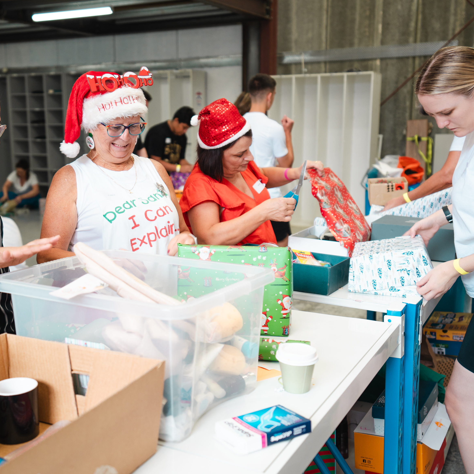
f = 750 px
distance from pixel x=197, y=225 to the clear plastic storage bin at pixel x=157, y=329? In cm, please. about 105 cm
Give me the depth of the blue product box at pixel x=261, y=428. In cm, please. about 157 cm
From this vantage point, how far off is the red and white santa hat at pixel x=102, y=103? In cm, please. about 230 cm
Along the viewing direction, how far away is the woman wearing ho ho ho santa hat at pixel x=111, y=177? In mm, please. about 2350 mm
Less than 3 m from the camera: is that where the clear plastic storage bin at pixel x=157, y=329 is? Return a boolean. true
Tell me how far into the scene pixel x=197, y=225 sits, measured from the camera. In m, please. about 2.57 m
